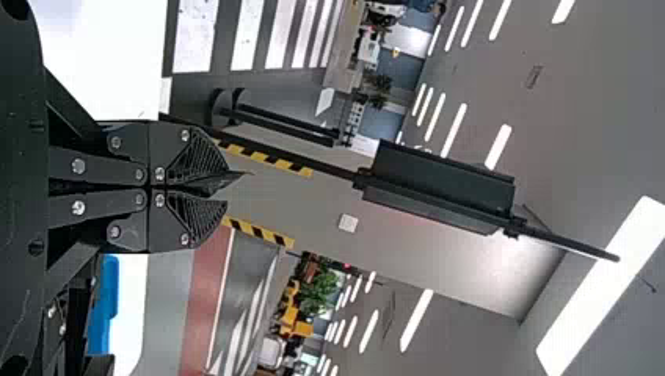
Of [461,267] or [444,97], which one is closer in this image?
[461,267]

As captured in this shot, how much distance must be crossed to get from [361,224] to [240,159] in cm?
99.0

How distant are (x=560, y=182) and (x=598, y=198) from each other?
0.481 metres

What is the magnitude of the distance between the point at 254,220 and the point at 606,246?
234.3cm

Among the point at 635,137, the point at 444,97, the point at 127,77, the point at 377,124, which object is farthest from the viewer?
the point at 377,124

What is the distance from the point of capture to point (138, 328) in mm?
691

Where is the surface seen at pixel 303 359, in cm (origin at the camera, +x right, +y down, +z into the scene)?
(-71.3, 415.2, 806.9)

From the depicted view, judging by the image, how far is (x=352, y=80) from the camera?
6.125m

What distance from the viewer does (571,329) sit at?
2061 mm

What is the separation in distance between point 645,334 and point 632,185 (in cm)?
90.0

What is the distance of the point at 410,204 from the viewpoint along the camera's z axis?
167.1 cm

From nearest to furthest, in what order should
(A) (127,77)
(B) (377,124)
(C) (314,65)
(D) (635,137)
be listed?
(A) (127,77)
(D) (635,137)
(C) (314,65)
(B) (377,124)

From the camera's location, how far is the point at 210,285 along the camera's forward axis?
337.9 cm

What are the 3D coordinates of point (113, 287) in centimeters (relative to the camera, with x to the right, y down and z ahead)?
(-27.9, 12.9, 42.7)

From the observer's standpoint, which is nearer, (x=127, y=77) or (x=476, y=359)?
(x=127, y=77)

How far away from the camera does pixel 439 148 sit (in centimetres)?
646.9

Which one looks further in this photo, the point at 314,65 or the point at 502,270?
the point at 314,65

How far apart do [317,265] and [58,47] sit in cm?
760.9

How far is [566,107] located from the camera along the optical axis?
2.998 m

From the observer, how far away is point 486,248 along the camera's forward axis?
238.6cm

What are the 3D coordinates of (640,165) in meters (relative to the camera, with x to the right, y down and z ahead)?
(1.870, -0.128, 2.046)

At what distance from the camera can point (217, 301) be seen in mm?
3543

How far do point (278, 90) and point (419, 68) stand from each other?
668.5cm
